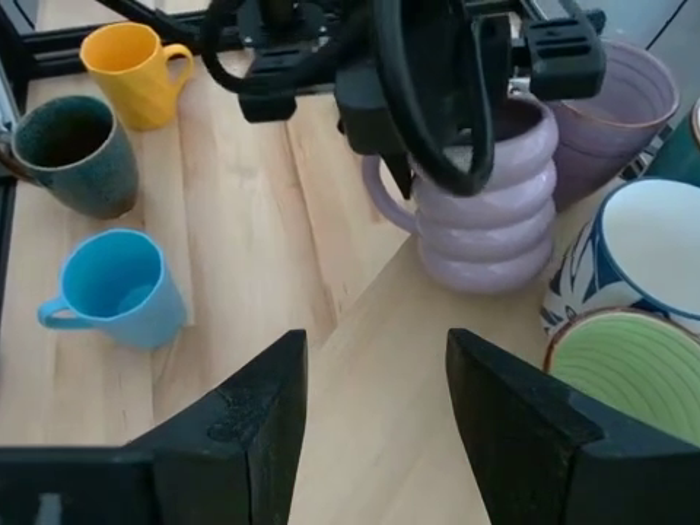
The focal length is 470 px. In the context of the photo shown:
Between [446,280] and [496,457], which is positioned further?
[446,280]

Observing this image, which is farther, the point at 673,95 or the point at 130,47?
the point at 130,47

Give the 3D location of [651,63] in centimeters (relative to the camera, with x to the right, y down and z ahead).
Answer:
(19.9, -13.1, 31.6)

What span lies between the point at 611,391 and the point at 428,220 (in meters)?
0.143

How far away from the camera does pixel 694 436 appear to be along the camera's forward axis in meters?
0.225

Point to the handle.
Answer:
(384, 197)

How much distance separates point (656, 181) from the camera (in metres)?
0.269

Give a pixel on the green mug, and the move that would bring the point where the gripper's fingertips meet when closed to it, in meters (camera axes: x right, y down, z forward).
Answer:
(640,382), offset (0.145, 0.044, 0.141)

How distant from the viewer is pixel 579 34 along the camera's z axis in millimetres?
231

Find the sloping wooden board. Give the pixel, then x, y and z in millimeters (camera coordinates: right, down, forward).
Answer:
(414,394), at (42, 87, 311)

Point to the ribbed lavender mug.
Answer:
[484,197]

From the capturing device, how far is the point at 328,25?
0.687m

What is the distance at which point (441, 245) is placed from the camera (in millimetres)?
299

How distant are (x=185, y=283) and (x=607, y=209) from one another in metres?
0.399

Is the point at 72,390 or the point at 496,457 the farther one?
the point at 72,390

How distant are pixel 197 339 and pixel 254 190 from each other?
0.626ft

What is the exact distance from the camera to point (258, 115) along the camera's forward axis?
260mm

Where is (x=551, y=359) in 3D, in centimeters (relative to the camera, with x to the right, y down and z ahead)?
(9.0, 4.3, 21.3)

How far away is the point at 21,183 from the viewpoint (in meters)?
0.555

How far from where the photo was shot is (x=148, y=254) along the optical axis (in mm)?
431

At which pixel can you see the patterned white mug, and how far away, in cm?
[684,250], 25.3 cm

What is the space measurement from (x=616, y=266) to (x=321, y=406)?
0.619 ft
